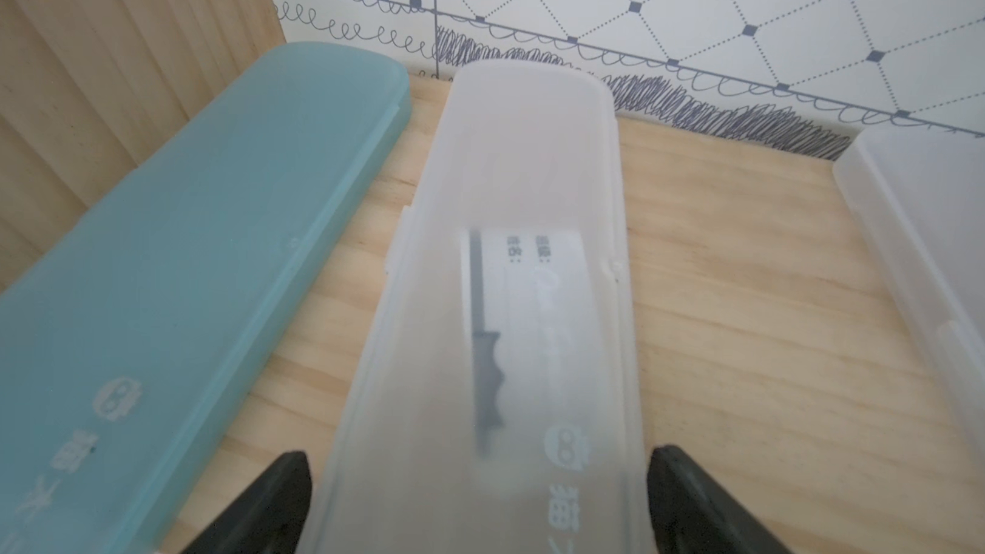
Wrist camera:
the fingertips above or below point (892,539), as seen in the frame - above
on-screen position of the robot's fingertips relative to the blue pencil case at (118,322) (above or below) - below
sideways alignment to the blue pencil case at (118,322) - left 0.10 m
